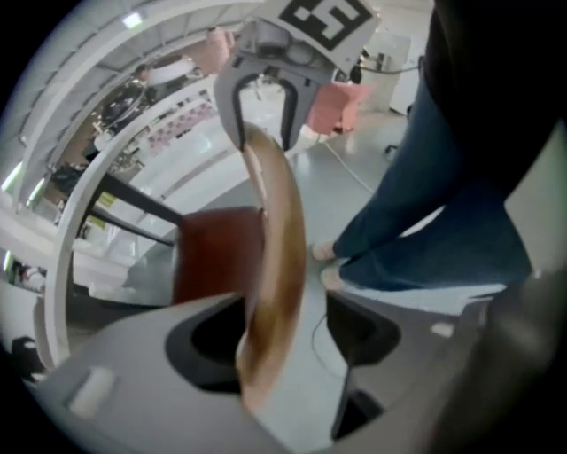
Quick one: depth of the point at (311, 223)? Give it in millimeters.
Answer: Roughly 825 millimeters
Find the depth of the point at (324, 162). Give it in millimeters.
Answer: Roughly 1002 millimeters
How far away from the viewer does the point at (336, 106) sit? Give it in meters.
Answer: Roughly 0.905 meters
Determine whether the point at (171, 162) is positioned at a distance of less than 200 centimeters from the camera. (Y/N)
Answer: Y
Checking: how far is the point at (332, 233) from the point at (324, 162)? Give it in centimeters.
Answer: Roughly 60.3 centimeters
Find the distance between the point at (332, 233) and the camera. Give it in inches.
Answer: Roughly 31.6 inches
